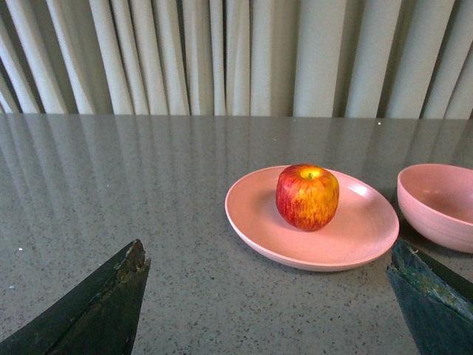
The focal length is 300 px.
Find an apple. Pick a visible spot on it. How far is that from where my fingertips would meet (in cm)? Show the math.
Where the fingertips would meet: pixel (262, 243), depth ≈ 10.2 cm
Apple: pixel (307, 188), depth ≈ 30.5 cm
Forward = object depth − fingertip depth = 30.5 − 10.2 = 20.3 cm
Right of the fingertips ≈ 6.5 cm
Down from the fingertips ≈ -1.4 cm
Straight-line distance = √(forward² + right² + down²) = √(20.3² + 6.5² + (-1.4)²) = 21.4 cm
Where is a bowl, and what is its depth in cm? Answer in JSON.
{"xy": [434, 191], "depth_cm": 37.9}
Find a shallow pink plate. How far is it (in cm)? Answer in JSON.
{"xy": [362, 232], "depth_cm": 33.3}
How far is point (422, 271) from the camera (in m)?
0.082
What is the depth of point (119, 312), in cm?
8.0
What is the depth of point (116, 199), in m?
0.405
